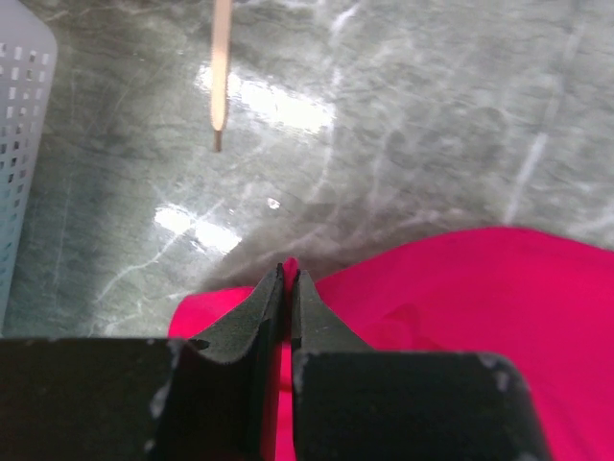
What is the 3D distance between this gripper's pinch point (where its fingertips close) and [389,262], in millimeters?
121

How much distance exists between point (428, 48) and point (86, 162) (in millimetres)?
235

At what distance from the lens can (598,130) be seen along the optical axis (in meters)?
0.224

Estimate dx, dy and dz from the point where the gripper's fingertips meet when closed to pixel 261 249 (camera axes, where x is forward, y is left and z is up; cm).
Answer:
(11.2, 2.5, 0.6)

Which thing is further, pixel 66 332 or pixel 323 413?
pixel 66 332

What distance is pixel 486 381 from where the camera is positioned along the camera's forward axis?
0.032m

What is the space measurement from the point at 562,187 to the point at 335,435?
0.863ft

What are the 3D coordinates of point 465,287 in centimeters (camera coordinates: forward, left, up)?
(25.6, -11.0, -3.7)

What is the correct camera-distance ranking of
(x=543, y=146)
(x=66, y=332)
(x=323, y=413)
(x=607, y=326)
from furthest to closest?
(x=66, y=332), (x=607, y=326), (x=543, y=146), (x=323, y=413)

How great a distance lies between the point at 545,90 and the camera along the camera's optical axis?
221 mm

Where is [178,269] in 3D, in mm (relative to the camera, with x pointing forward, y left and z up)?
(271, 92, -26)

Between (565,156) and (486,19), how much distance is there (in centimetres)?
9.5

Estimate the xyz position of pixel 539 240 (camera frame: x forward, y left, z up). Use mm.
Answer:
(241, -151, -5)

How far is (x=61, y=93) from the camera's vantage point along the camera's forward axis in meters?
0.247

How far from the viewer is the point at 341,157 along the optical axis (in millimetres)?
242

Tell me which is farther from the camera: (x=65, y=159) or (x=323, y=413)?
(x=65, y=159)

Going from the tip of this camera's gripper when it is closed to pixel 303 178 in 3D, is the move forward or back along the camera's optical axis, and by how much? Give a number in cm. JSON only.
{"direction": "forward", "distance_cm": 9.7}

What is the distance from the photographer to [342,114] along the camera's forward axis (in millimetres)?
235

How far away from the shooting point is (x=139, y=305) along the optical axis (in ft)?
0.922

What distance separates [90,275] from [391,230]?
0.222m

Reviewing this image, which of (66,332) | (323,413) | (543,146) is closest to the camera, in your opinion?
(323,413)

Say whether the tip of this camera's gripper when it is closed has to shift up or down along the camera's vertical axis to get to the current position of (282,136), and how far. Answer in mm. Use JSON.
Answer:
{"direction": "up", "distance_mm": 79}

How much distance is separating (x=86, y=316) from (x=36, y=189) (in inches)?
3.96

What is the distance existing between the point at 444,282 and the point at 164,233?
19.8 centimetres

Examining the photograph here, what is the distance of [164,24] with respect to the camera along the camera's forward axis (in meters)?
0.231

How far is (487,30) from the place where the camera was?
8.51 inches

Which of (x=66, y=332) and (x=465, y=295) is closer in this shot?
(x=465, y=295)
